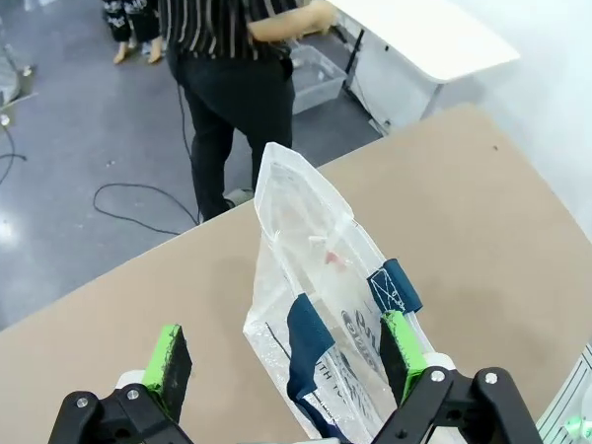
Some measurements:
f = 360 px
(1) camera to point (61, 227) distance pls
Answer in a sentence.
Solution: Point (61, 227) has a depth from the camera of 1499mm.
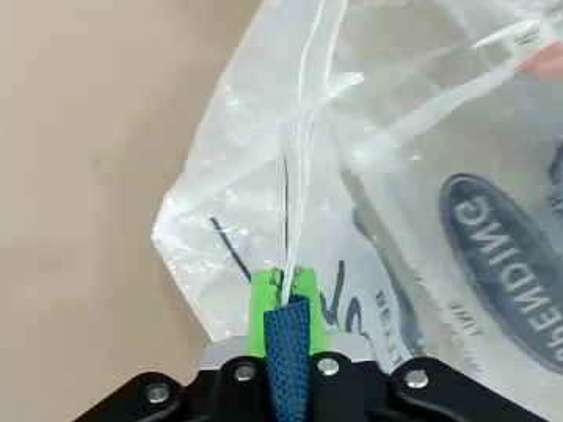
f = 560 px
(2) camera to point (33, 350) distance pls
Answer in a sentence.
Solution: Point (33, 350) has a depth from the camera of 335mm.
